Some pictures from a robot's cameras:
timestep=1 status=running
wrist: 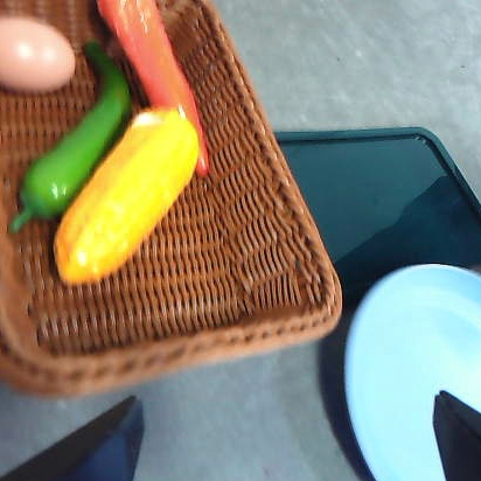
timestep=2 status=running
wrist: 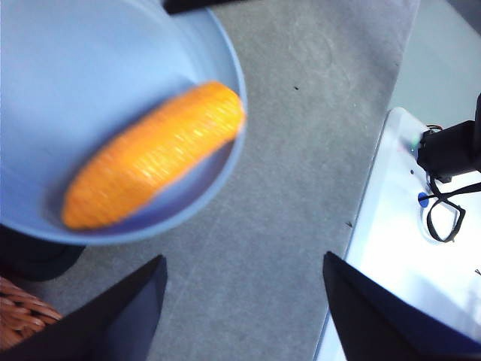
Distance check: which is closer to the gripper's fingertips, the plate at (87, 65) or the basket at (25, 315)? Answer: the basket
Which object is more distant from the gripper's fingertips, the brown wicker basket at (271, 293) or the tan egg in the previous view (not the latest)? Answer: the tan egg
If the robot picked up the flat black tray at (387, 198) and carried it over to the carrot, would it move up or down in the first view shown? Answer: up
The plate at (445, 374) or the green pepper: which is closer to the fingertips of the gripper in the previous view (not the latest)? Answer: the green pepper
